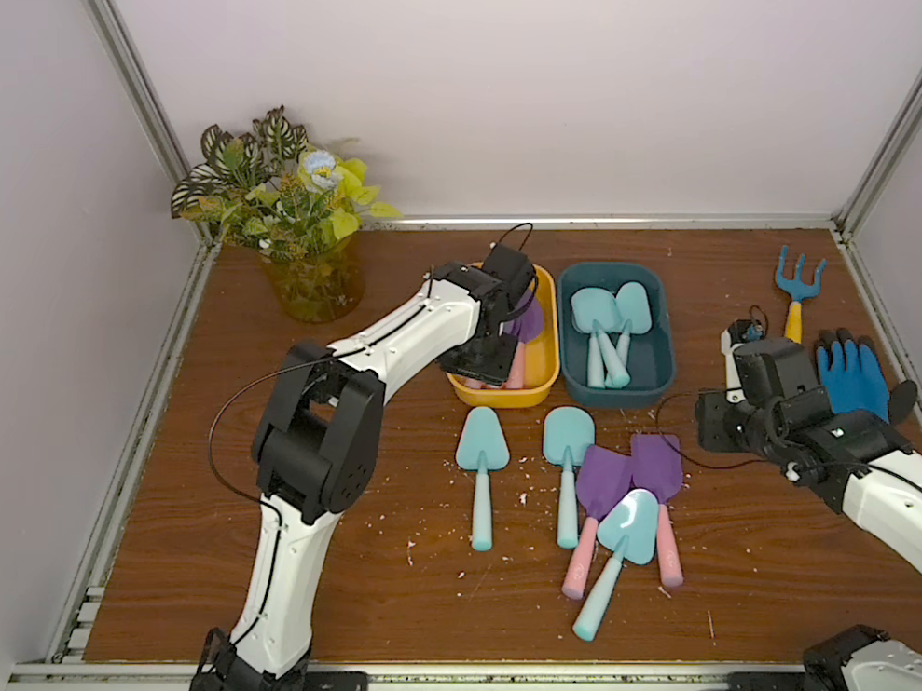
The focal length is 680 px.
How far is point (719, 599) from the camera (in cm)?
82.4
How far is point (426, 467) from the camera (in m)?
0.937
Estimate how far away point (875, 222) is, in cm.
119.7
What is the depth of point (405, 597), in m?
0.832
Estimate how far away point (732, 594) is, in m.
0.825
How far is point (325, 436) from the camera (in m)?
0.555
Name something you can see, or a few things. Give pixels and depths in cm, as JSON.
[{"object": "teal shovel eleventh", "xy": [632, 299], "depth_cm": 108.9}, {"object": "dark teal storage box", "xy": [653, 363], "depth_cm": 102.7}, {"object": "potted green plant vase", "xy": [303, 210], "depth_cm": 99.0}]
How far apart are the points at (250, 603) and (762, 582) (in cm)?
60.5
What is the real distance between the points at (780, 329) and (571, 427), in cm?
39.2
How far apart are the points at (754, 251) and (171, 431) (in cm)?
99.7
